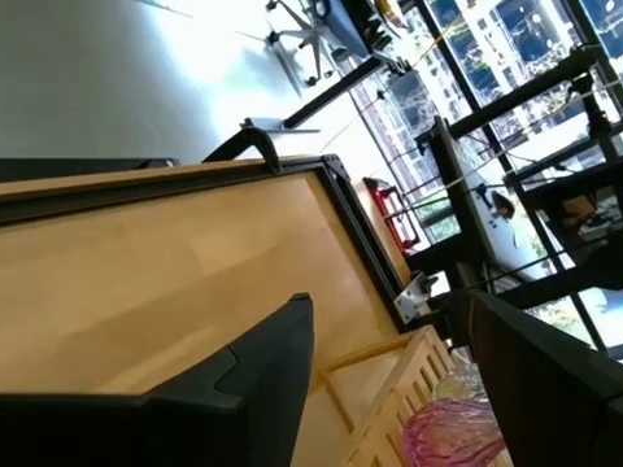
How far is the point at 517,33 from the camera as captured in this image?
285.7 centimetres

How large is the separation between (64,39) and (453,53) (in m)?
2.58

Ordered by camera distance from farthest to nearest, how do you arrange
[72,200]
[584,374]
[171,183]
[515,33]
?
[515,33]
[171,183]
[72,200]
[584,374]

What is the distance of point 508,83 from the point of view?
9.594 ft

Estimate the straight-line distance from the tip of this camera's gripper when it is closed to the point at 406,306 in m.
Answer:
0.69

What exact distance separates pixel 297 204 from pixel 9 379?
1.447 feet

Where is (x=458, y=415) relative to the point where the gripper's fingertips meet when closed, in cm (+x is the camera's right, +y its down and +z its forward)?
(9.3, 12.2, 20.6)

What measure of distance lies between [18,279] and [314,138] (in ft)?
7.77

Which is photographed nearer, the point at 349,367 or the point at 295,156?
the point at 349,367

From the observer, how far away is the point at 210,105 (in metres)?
2.02

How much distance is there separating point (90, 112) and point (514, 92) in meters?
1.36

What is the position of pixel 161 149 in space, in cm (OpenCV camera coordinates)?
(-56.8, -32.0, 167.1)

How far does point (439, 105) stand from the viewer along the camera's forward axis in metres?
3.19

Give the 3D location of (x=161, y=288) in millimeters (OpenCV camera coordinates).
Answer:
(-145, 54, 425)

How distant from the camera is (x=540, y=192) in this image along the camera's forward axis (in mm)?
885

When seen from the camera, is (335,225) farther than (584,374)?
Yes

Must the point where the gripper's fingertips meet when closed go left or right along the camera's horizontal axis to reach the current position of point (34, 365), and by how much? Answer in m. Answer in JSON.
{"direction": "left", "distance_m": 0.219}

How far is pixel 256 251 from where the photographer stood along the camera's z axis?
21.79 inches

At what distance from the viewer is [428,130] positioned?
1226mm

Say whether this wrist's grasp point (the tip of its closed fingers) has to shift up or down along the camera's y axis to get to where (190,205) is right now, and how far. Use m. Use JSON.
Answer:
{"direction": "up", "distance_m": 0.052}

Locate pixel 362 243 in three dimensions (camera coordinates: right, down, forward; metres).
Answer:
(0.096, 0.018, 0.769)

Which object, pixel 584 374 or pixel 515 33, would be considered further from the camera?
pixel 515 33

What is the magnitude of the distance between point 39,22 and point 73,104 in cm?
31.1

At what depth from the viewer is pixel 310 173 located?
0.76 metres

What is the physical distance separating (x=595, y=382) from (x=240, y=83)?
242.1cm

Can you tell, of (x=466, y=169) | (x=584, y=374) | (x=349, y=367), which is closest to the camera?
(x=584, y=374)

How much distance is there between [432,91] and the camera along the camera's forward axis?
320.0 cm
